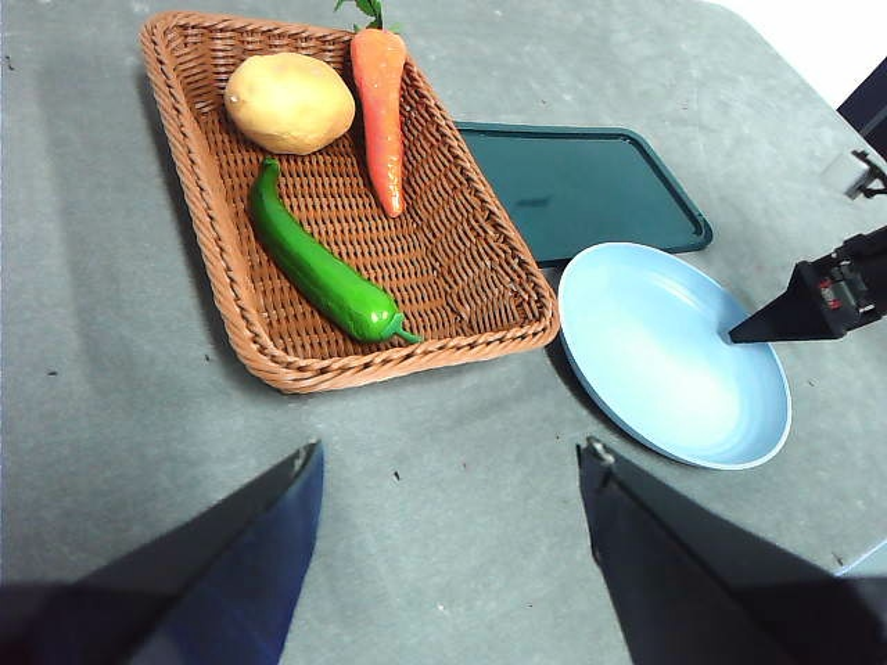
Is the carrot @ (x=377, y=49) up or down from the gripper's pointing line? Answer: Up.
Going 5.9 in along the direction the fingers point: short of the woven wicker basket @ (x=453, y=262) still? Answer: Yes.
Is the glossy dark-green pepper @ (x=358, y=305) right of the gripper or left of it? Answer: Left.
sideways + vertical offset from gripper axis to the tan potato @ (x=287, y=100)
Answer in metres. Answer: 0.106 m left and 0.069 m up.
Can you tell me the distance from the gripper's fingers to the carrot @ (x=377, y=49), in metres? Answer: Approx. 0.406 m.
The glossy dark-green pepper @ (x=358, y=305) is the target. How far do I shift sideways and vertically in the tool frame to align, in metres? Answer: 0.055 m left and 0.038 m down.
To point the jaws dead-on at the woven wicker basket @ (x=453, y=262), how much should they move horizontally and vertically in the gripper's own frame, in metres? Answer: 0.001 m left and 0.034 m down.
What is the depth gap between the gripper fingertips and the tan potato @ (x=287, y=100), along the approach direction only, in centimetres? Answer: Approx. 32.1 cm.
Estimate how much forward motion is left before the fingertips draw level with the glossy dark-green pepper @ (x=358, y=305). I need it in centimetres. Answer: Approx. 23.0 cm.
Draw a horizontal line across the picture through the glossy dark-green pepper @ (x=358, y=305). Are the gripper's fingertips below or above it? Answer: Below.
